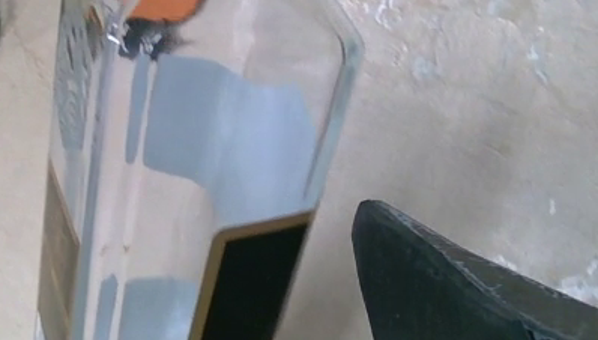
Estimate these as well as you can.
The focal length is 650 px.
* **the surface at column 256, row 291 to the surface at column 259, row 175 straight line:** 3.4 centimetres
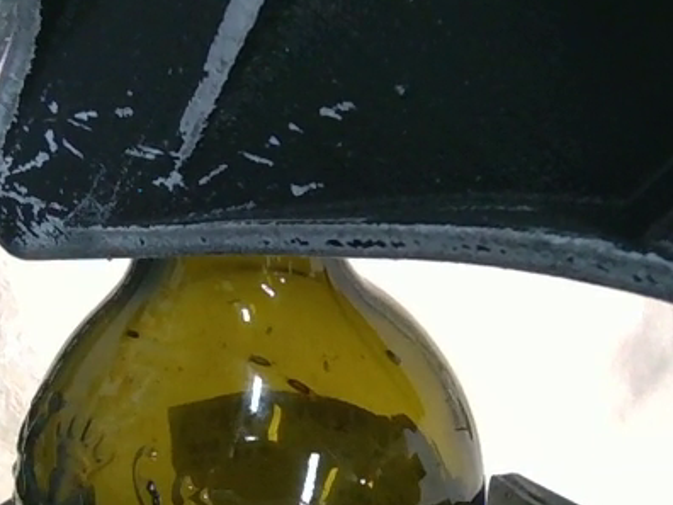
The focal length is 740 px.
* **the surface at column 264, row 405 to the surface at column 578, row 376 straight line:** 27.7 centimetres
